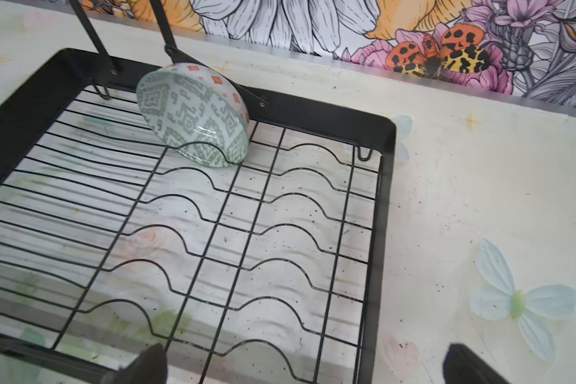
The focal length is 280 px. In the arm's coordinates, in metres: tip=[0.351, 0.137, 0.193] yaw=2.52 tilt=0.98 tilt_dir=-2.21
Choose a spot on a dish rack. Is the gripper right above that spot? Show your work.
Dish rack: at (94, 248)
Going straight down, the gripper lands at: (297, 366)
Error right in the image ~ -0.210 m
Error up in the image ~ 0.102 m
Image right, in the arm's axes = (cos(yaw), sin(yaw)) = (cos(2.52), sin(2.52)) = (-0.813, 0.582)
Image up, in the arm's axes = (-sin(yaw), cos(yaw)) = (-0.582, -0.813)
Move = error right * image right + error up * image up = -0.210 * (-0.813, 0.582) + 0.102 * (-0.582, -0.813) = (0.111, -0.205) m
New position = tip + move = (0.351, 0.137) + (0.111, -0.205) = (0.462, -0.068) m
Distance to move = sqrt(0.111**2 + (-0.205)**2) = 0.233 m
Lined up (within 0.02 m)? 0.233 >= 0.02, so no
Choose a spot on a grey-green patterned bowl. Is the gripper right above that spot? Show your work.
Grey-green patterned bowl: at (186, 113)
Going straight down, the gripper lands at: (297, 366)
Error right in the image ~ -0.131 m
Error up in the image ~ 0.243 m
Image right, in the arm's axes = (cos(yaw), sin(yaw)) = (cos(2.52), sin(2.52)) = (-0.813, 0.582)
Image up, in the arm's axes = (-sin(yaw), cos(yaw)) = (-0.582, -0.813)
Move = error right * image right + error up * image up = -0.131 * (-0.813, 0.582) + 0.243 * (-0.582, -0.813) = (-0.035, -0.274) m
New position = tip + move = (0.351, 0.137) + (-0.035, -0.274) = (0.316, -0.137) m
Distance to move = sqrt((-0.035)**2 + (-0.274)**2) = 0.276 m
Lined up (within 0.02 m)? 0.276 >= 0.02, so no
